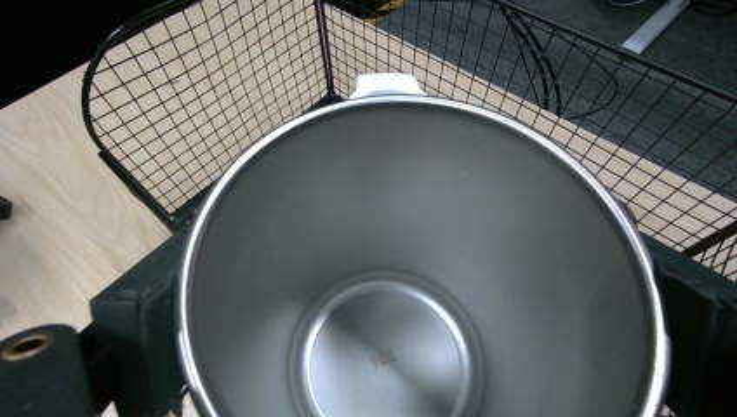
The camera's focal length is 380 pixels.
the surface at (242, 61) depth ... 436 mm
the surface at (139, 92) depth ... 409 mm
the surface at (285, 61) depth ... 434 mm
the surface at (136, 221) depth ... 328 mm
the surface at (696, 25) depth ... 1405 mm
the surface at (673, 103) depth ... 1207 mm
